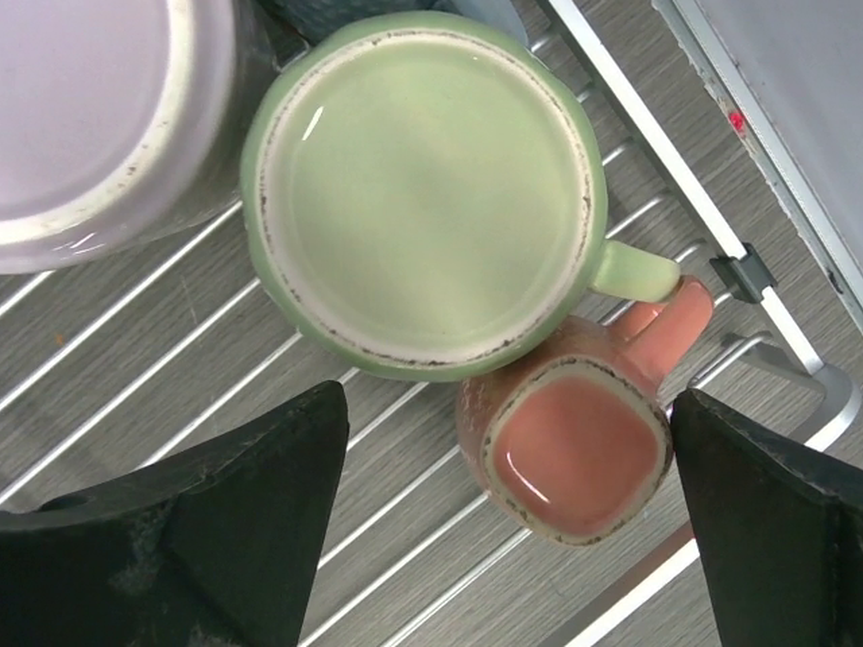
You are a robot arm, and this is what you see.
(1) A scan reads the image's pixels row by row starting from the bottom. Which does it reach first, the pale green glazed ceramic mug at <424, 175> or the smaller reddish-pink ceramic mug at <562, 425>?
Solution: The smaller reddish-pink ceramic mug.
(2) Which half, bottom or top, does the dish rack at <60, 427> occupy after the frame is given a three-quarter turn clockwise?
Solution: Bottom.
